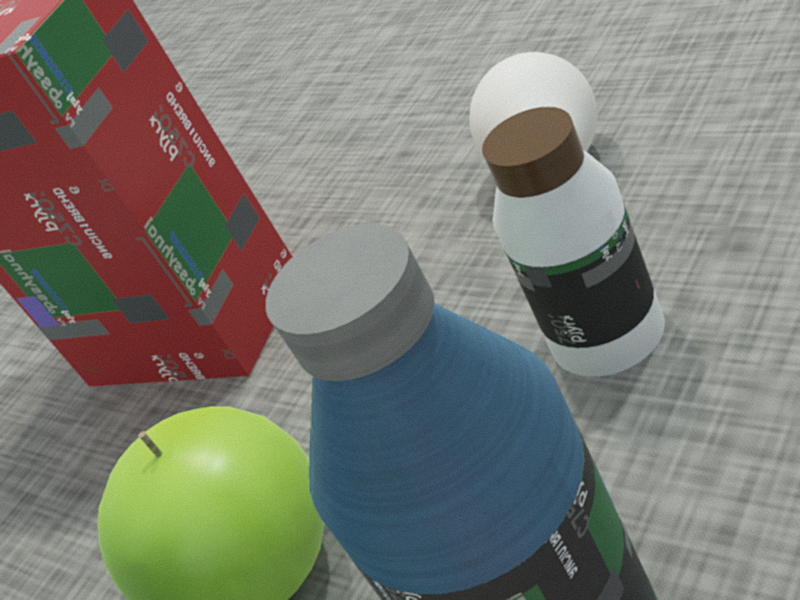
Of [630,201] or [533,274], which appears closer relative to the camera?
[533,274]

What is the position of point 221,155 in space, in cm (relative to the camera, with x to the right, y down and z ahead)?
(-7.6, -6.2, 45.5)

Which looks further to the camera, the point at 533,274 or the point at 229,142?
the point at 229,142

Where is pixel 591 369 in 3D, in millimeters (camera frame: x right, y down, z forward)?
(67, 24, 377)

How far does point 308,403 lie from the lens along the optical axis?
1.416 ft

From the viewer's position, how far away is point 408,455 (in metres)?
0.206

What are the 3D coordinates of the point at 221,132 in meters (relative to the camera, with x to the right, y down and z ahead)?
(-0.108, -0.101, 0.646)

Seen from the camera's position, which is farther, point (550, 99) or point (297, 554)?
point (550, 99)

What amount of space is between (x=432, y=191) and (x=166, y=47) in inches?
14.35

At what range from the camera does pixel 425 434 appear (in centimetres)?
20.5

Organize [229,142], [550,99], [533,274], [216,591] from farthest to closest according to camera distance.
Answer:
1. [229,142]
2. [550,99]
3. [533,274]
4. [216,591]

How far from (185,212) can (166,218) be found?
12 millimetres

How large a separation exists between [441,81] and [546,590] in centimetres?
39.9

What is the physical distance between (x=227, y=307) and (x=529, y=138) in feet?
0.556

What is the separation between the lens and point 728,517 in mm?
317

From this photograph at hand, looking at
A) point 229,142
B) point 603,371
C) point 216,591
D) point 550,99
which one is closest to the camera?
point 216,591

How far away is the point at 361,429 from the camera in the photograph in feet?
0.680

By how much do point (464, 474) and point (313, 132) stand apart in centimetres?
41.6

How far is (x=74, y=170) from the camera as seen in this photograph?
0.395 metres

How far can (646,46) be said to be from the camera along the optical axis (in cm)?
52.3

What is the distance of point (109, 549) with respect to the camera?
33.2cm

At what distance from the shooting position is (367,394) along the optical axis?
20.5 centimetres

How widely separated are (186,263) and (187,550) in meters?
0.144
